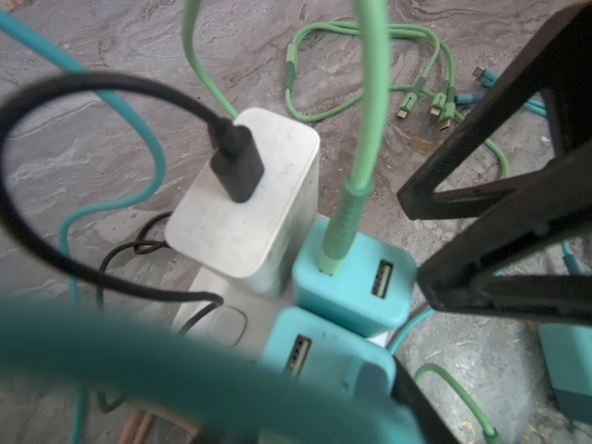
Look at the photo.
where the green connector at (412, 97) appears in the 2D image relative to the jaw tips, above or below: above
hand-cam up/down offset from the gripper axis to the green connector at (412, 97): up 85 mm
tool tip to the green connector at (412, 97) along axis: 162 mm
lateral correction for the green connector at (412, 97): right 75 mm
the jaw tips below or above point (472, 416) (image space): above
